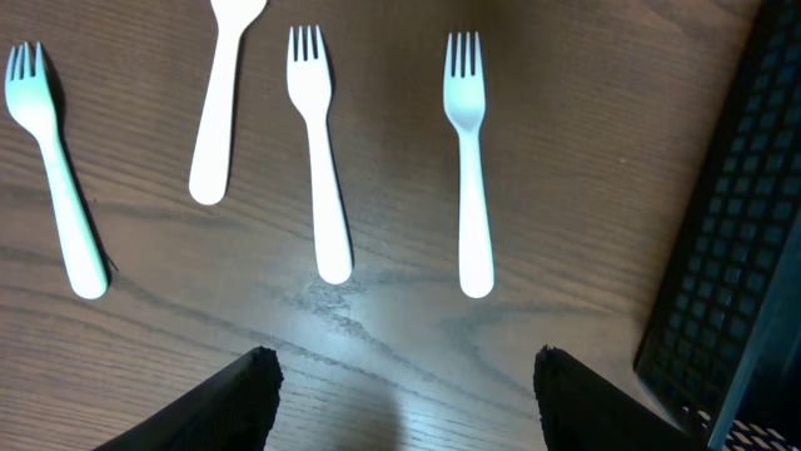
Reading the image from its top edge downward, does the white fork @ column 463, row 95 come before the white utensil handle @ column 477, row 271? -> yes
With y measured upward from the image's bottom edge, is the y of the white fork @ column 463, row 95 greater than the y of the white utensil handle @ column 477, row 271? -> yes
